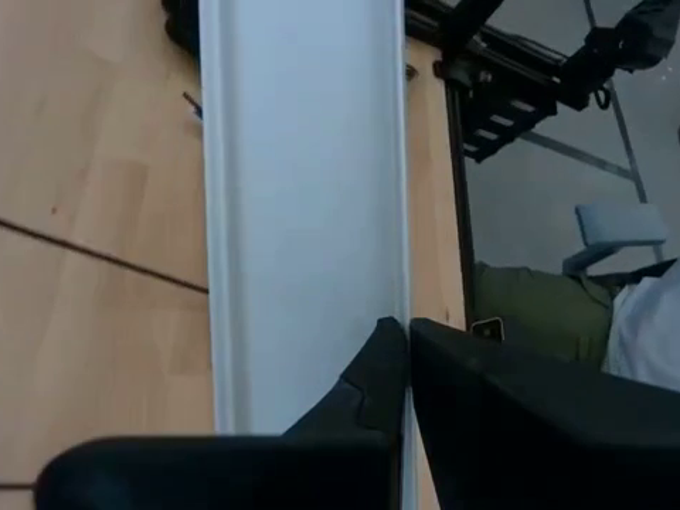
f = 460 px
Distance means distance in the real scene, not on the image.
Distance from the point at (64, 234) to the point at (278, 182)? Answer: ~0.313 m
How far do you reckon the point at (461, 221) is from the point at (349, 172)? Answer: ~0.444 m
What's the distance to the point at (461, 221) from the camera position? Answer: ~0.523 m
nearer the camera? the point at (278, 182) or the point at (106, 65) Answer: the point at (278, 182)
